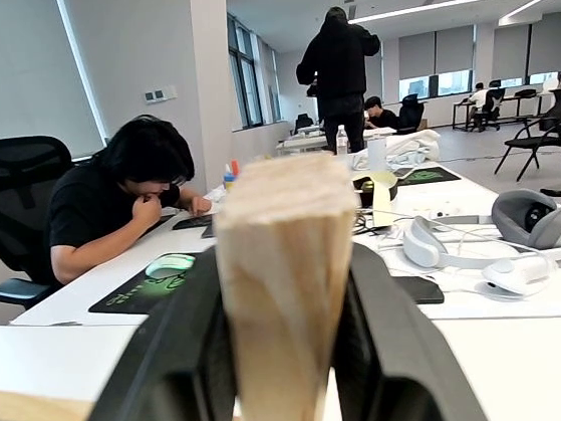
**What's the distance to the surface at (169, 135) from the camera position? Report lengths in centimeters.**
100 cm

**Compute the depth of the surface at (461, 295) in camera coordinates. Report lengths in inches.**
19 in

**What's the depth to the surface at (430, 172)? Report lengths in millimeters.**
1352 mm

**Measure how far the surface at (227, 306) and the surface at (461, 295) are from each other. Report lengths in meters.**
0.54 m

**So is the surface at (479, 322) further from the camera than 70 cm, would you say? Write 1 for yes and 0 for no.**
0

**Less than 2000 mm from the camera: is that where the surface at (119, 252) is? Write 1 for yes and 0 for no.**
1

